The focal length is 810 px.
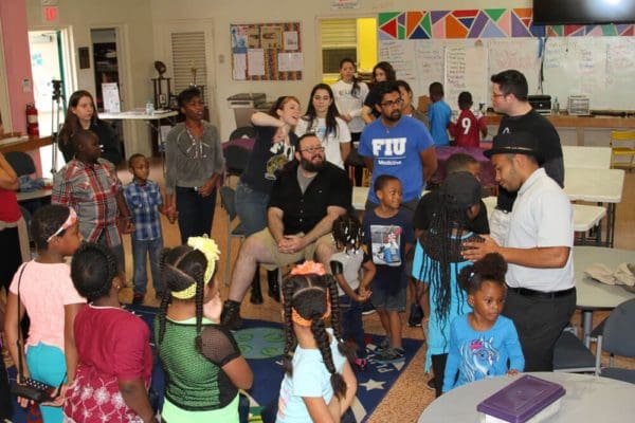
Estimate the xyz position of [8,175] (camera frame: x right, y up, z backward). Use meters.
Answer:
(-1.93, 0.23, -5.04)

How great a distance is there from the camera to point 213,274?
3.03 metres

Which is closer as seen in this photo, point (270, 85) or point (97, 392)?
point (97, 392)

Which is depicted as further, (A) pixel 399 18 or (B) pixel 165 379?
(A) pixel 399 18

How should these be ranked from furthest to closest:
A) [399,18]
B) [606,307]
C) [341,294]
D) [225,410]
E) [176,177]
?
[399,18] > [176,177] > [341,294] > [606,307] > [225,410]

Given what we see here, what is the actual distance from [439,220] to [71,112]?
11.8ft

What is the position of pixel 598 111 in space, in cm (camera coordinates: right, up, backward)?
(405, 144, -1162)

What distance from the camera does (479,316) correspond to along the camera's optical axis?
3.47 meters

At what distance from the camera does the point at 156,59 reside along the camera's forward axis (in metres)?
14.0

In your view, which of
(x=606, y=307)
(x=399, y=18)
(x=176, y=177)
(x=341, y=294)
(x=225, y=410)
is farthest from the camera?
(x=399, y=18)

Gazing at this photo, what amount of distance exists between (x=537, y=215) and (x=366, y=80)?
961cm

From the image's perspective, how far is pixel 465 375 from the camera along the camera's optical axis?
11.4 ft

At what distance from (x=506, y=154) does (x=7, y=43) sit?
24.7 feet

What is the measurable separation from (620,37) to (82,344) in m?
10.3

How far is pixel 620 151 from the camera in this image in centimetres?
1120

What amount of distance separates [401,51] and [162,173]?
414 centimetres

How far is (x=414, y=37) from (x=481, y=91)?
1.33 m

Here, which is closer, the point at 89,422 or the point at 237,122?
the point at 89,422

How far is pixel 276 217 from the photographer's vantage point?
5.47 meters

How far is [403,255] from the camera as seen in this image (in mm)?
5020

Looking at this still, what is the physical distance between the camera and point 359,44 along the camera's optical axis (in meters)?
14.1

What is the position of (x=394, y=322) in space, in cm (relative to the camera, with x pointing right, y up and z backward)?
(49, -71, -517)

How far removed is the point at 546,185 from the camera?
3416mm
